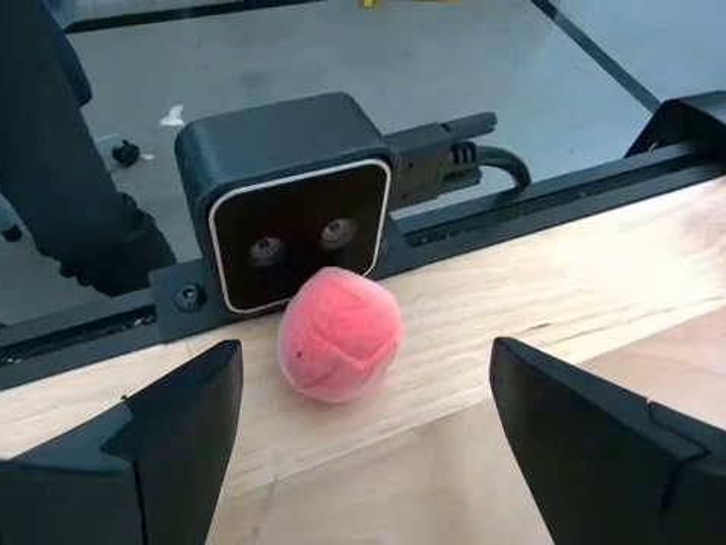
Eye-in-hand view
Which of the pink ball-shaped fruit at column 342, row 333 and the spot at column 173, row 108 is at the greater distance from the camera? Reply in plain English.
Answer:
Of the pink ball-shaped fruit at column 342, row 333 and the spot at column 173, row 108, the one with the larger depth is the spot at column 173, row 108.
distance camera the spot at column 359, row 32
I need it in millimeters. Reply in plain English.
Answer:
Along the camera's viewing axis, the spot at column 359, row 32 is 1709 mm out.
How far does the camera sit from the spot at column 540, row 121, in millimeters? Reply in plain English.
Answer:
The spot at column 540, row 121 appears at a camera distance of 1547 mm.
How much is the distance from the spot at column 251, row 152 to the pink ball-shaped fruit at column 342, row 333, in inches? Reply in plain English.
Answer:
Between the spot at column 251, row 152 and the pink ball-shaped fruit at column 342, row 333, the distance is 1.8 in.
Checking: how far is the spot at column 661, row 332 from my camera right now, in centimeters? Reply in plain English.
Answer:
Measured from the camera, the spot at column 661, row 332 is 15.3 cm away.
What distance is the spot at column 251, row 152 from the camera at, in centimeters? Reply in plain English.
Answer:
The z-distance from the camera to the spot at column 251, row 152 is 10.3 cm.
